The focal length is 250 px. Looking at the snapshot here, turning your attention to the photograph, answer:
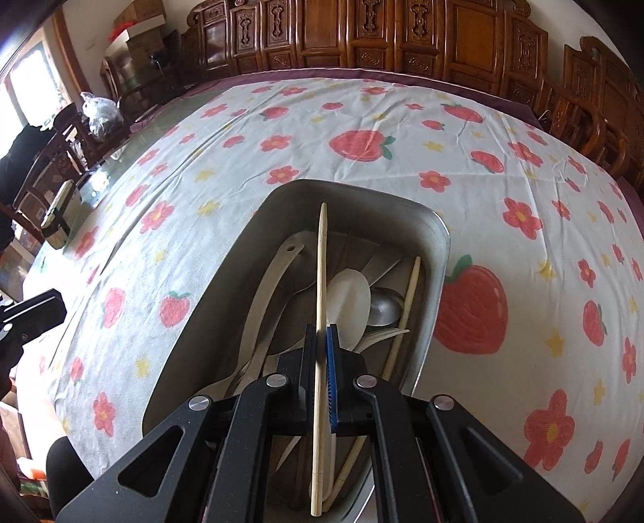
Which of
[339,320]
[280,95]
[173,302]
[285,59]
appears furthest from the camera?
[285,59]

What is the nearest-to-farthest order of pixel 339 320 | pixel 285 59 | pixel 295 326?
pixel 339 320, pixel 295 326, pixel 285 59

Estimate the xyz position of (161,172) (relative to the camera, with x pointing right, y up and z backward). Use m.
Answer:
(-0.260, 0.161, -0.321)

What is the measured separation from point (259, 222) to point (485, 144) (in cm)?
34.0

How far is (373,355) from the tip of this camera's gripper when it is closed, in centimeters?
4.6

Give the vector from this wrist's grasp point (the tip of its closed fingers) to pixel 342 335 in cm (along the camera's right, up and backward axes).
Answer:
(1.1, -0.1, -1.1)

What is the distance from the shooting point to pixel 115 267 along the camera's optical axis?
0.750 feet

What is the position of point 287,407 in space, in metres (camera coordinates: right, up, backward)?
(-0.011, -0.044, -0.072)

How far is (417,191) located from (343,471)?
0.804 ft

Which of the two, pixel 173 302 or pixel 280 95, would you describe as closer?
pixel 173 302

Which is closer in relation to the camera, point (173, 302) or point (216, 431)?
point (216, 431)

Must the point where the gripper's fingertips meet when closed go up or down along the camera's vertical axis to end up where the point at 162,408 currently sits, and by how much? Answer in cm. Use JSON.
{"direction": "down", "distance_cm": 4.4}

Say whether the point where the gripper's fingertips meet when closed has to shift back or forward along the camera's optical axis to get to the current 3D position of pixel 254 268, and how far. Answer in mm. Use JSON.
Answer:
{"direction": "forward", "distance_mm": 43}

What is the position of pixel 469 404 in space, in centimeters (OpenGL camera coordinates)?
(10.0, -8.9, -12.7)

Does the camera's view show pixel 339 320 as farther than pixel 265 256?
No

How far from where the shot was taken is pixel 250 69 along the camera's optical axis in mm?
1021

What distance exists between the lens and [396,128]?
295 mm

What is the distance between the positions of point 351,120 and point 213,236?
0.259m

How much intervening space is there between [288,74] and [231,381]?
4.016 ft

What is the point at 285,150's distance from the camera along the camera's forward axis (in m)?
0.288

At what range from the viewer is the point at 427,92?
14.79 inches

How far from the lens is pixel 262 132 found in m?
0.329

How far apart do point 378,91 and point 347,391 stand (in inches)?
19.93

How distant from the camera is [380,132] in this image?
0.291 m

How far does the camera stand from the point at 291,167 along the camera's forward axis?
0.265 metres

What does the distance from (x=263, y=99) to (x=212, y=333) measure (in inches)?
19.08

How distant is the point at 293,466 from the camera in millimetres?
120
